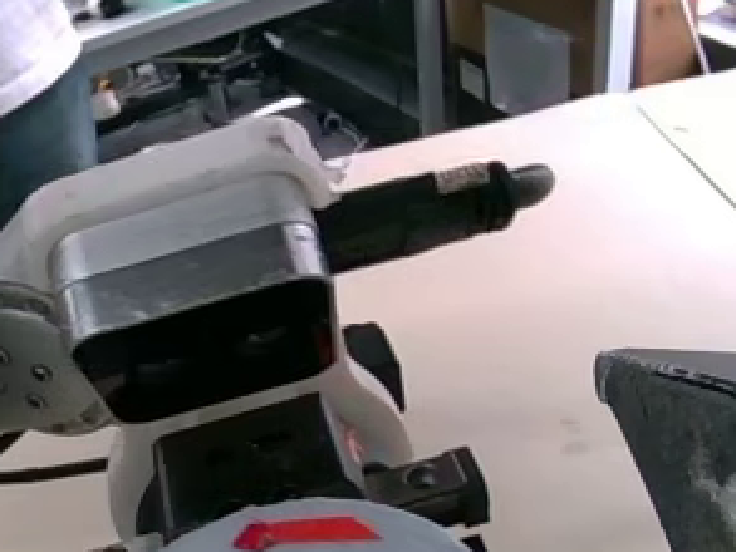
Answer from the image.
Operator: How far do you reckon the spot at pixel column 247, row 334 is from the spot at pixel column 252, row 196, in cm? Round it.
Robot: About 2 centimeters
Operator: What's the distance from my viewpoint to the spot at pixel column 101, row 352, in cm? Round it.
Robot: About 16 centimeters
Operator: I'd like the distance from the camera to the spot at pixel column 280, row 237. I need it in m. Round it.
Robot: About 0.16 meters
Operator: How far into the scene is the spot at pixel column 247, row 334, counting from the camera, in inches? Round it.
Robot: About 6 inches
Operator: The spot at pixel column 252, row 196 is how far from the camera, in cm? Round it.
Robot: About 16 centimeters
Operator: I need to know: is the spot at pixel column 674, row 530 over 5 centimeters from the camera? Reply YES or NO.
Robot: YES
